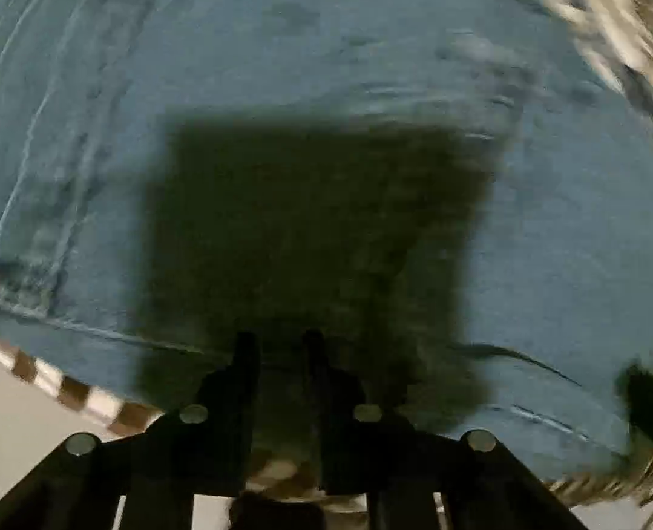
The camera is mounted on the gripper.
quick q: the surface at [391, 343] under 63 mm from the cam? -> Nope
So how far away from us is the surface at [101, 451] in this picture? Use millimetres. Just the number. -> 61
Estimate depth: the surface at [385, 220]. Use millimetres. Just the number. -> 131
Measure how far the surface at [101, 451] and the surface at [409, 48] are from each other. Use millimetres. Just the number. -> 163
Given the surface at [25, 292] and the surface at [563, 324], return the one closer to the camera. -> surface at [25, 292]
